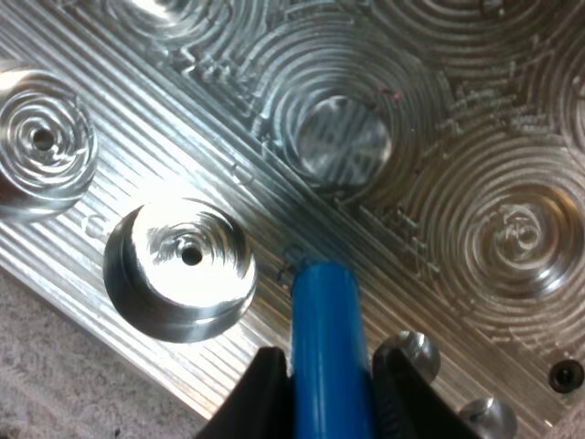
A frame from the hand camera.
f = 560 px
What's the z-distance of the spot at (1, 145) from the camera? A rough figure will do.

Around 145 millimetres.

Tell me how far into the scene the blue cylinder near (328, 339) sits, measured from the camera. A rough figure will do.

114 millimetres or so.

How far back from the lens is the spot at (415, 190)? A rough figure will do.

The spot at (415, 190) sits about 147 millimetres away.

